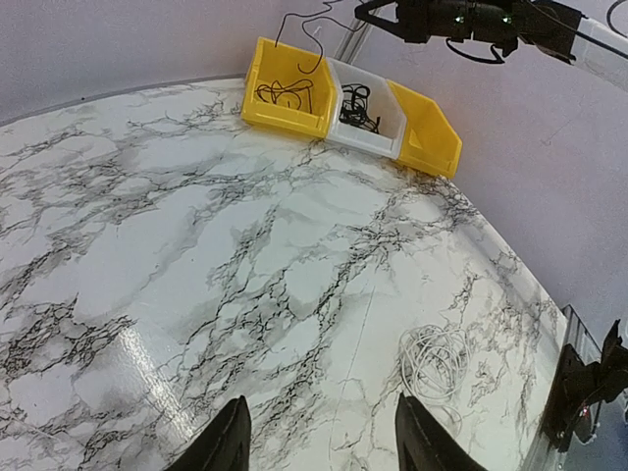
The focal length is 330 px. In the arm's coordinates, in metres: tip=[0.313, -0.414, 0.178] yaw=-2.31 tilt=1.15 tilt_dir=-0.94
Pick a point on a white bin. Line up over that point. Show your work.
White bin: pixel (385, 144)
Where the gripper would land: (234, 441)
Offset right in the picture: about 0.160 m
Offset up in the picture: about 0.395 m
Picture right, in the arm's axes = (cos(yaw), sin(yaw)) = (cos(-2.31), sin(-2.31)) = (-0.674, -0.739)
Picture up, in the arm's axes = (-sin(yaw), cos(yaw)) = (0.739, -0.674)
Move = offset right * picture right + offset up * picture up = 0.160 * (-0.674, -0.739) + 0.395 * (0.739, -0.674) = (0.184, -0.384) m
New position = tip + move = (0.313, -0.414) + (0.184, -0.384) = (0.497, -0.798) m
Length of the move = sqrt(0.184^2 + (-0.384)^2) = 0.426 m
Lined up to begin with (within 0.02 m)? 0.426 >= 0.02, so no
